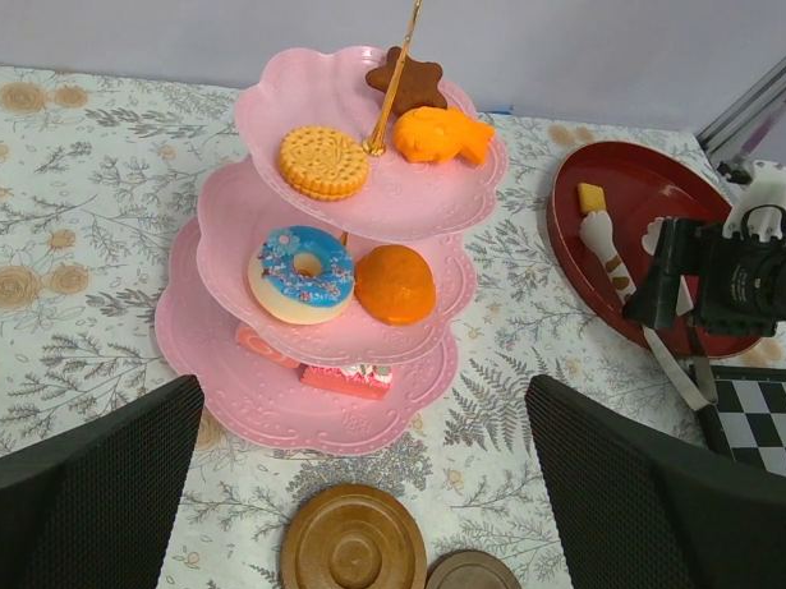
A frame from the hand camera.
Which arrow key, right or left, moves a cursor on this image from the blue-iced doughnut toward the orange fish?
right

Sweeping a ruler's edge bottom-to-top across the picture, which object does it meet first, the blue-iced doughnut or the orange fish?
the blue-iced doughnut

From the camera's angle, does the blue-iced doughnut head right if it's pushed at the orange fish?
yes

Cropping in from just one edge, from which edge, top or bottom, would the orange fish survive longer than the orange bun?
bottom

